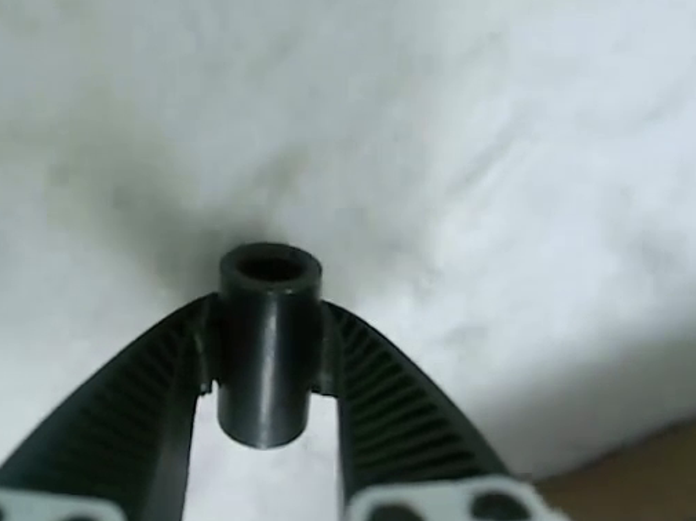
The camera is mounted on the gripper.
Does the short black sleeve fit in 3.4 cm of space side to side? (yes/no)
Yes
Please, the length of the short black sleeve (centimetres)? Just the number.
3.9
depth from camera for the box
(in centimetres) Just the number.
12.4
